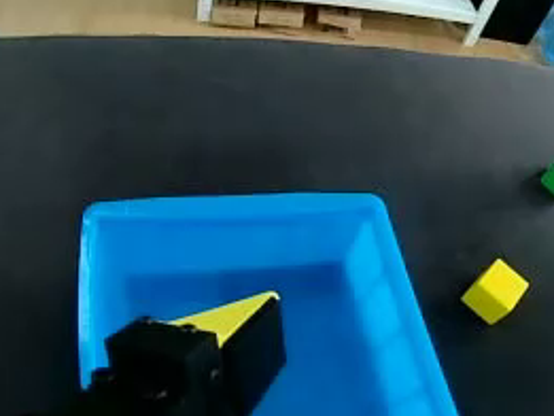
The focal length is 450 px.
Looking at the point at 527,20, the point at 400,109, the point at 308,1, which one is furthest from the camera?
the point at 527,20

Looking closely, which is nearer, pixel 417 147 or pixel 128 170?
pixel 128 170

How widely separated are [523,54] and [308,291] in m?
1.870

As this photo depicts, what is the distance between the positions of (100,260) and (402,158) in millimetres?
249

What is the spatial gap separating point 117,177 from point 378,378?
0.737ft

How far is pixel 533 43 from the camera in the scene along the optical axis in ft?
5.531

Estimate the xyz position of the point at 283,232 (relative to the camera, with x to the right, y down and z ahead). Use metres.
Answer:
(0.003, 0.014, 0.261)

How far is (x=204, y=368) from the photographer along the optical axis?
83mm

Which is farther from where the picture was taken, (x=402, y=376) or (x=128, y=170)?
(x=128, y=170)

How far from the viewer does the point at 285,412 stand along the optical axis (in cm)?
24.9

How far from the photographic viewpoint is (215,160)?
0.339m

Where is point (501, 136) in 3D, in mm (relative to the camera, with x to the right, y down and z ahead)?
(215, -67, 386)

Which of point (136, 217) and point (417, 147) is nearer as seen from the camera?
point (136, 217)

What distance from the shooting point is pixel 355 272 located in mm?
286

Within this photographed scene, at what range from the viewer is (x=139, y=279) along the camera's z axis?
0.281m

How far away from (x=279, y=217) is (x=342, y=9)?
1.518 m

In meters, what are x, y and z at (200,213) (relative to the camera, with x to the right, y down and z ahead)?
(-0.041, 0.004, 0.239)

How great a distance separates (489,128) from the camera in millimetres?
391

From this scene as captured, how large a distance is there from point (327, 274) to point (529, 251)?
0.169 meters

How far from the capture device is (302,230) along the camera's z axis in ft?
0.860

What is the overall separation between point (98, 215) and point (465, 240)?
25.9 cm

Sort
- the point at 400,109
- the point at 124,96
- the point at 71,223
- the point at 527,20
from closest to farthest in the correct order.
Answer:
the point at 71,223 < the point at 124,96 < the point at 400,109 < the point at 527,20

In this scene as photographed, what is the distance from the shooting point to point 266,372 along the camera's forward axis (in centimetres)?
11.1
